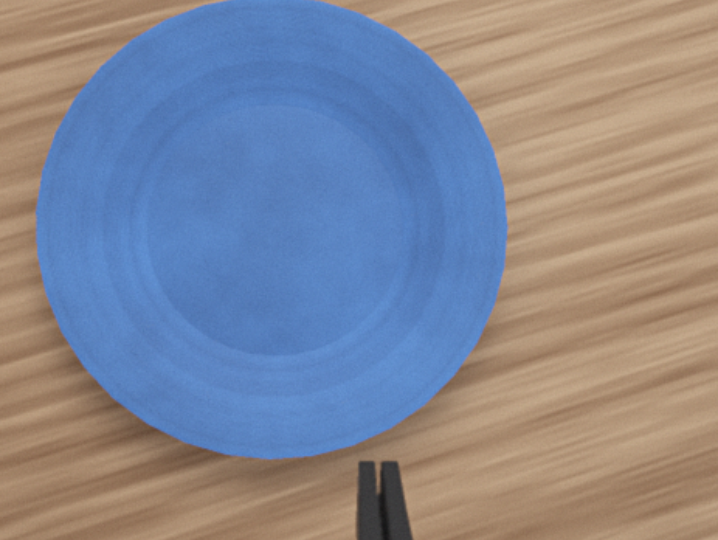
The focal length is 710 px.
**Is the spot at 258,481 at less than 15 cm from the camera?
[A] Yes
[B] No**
B

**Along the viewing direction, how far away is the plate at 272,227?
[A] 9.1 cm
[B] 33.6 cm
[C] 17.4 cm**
B

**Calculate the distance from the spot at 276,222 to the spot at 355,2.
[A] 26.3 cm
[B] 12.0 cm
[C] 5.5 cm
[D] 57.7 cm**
B

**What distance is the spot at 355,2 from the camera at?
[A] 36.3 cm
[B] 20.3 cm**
A

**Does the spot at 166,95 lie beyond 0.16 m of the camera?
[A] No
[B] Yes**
B

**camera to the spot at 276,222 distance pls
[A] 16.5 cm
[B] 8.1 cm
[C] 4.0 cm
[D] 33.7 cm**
D

